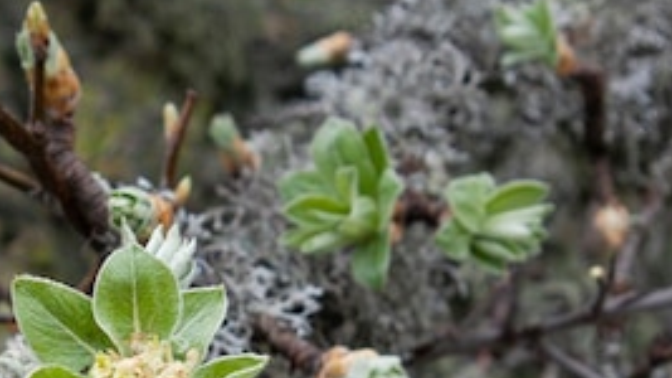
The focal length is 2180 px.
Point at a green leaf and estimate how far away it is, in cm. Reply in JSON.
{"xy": [56, 321], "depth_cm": 35.4}
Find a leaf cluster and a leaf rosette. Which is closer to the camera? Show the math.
Leaf cluster: pixel (346, 200), depth ≈ 43.9 cm
Leaf rosette: pixel (139, 364), depth ≈ 34.4 cm
Depths: 34.4 < 43.9
Closer to the camera: leaf rosette
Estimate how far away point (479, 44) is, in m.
0.544
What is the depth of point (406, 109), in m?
0.505
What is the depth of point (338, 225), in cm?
43.9
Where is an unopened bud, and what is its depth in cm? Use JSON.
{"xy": [361, 376], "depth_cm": 39.2}
